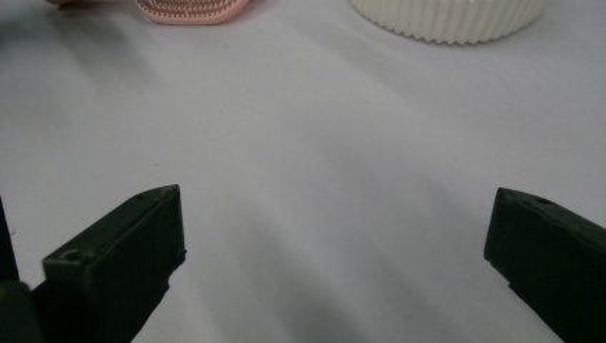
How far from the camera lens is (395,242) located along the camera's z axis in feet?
0.45

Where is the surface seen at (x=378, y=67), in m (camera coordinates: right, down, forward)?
(0.050, -0.068, 0.205)

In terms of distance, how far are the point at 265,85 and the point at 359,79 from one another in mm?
63

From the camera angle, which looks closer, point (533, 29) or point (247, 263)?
point (247, 263)

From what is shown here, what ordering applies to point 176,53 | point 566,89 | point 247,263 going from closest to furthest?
point 247,263 < point 566,89 < point 176,53

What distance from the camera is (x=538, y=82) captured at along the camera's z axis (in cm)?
18.1

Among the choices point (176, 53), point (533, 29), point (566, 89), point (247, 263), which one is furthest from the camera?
point (176, 53)

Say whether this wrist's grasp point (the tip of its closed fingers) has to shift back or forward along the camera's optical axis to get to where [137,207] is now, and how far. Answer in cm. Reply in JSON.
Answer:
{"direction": "back", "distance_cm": 4.0}

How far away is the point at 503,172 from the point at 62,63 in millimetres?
330

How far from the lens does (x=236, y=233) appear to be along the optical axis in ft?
0.49

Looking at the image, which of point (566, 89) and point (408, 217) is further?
point (566, 89)

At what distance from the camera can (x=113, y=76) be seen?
0.781 feet

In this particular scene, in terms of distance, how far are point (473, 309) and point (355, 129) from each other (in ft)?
0.34

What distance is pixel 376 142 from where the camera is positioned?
0.17 metres

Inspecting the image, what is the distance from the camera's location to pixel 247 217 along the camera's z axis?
0.508 ft

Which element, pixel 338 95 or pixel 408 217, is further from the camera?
pixel 338 95

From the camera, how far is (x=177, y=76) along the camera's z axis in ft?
0.75

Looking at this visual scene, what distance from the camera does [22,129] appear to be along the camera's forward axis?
0.22 meters

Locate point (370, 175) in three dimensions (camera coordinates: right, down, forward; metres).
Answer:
(0.035, 0.002, 0.160)

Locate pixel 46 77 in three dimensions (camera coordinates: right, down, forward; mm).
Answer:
(-207, -75, 249)

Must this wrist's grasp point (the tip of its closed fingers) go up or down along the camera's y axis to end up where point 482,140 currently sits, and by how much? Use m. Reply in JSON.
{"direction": "up", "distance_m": 0.023}

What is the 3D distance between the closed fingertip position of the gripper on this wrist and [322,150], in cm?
6.3

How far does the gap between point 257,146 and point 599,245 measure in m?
0.15

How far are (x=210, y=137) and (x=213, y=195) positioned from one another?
4.1 centimetres

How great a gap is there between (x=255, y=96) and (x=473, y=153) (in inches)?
5.26

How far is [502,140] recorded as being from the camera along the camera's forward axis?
0.16 meters

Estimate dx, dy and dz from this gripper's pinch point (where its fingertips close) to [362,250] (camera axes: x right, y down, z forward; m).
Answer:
(0.018, 0.029, 0.026)
